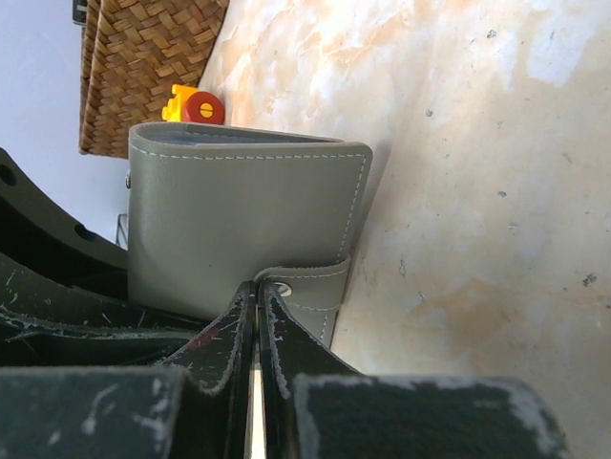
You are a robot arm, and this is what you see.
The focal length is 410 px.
Report the depth value at point (46,312). Give it in cm. Tell me briefly.
The depth is 11.4 cm.
depth from camera for point (486,307)
Give it in cm. Tell me briefly.
Point (486,307) sits about 11.4 cm away.
I'm wondering how far point (455,345) is from point (486,307). Give it in cm. Tell me briefly.
I'd say 1.5 cm.
Based on this photo, what's the distance between point (426,249) and point (351,40)? Give it in cm. Tell me briefly.
Just about 9.0 cm.
depth of point (440,23)
Give it in cm. Tell me briefly.
13.0 cm or so.
